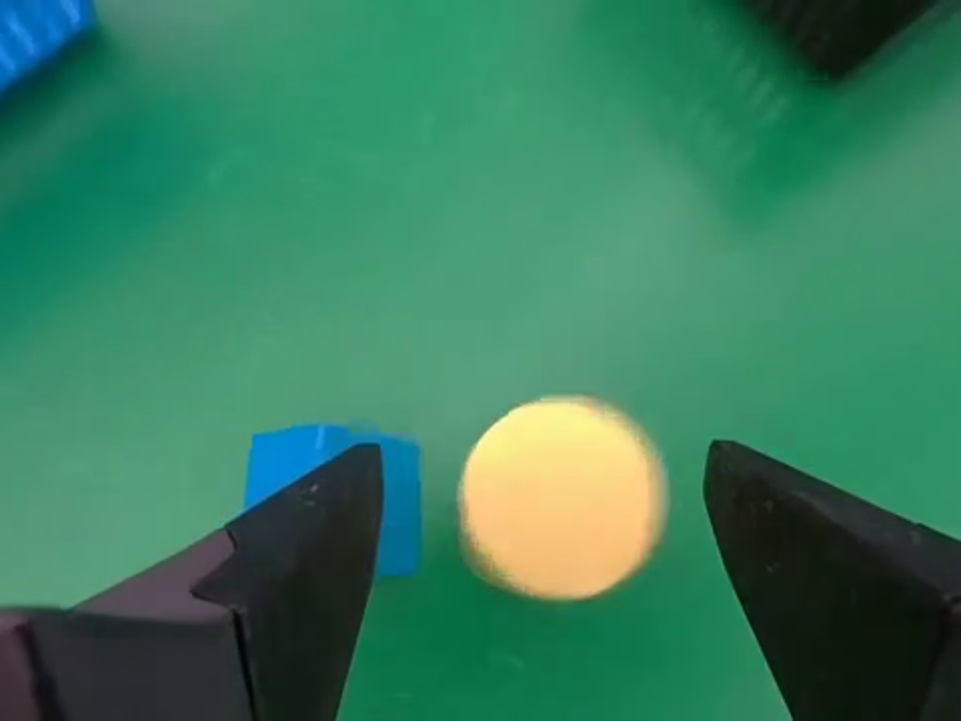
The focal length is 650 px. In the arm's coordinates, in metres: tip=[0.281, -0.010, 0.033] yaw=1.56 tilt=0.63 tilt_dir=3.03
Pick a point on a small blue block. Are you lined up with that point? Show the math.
Small blue block: pixel (399, 509)
Where the gripper would land if lowered straight down: (514, 497)
Error right in the image ≈ -0.026 m
Error up in the image ≈ -0.003 m
Image right, in the arm's axes = (cos(yaw), sin(yaw)) = (cos(1.56), sin(1.56)) = (0.011, 1.000)
Image up, in the arm's axes = (-sin(yaw), cos(yaw)) = (-1.000, 0.011)
Move = error right × image right + error up × image up = -0.026 × (0.011, 1.000) + (-0.003) × (-1.000, 0.011) = (0.003, -0.026) m
Target = tip + move = (0.281, -0.010) + (0.003, -0.026) = (0.284, -0.036) m
Length of the move = √(0.003² + (-0.026)²) = 0.026 m
Lined up (within 0.02 m)? 0.026 ≥ 0.02, so no
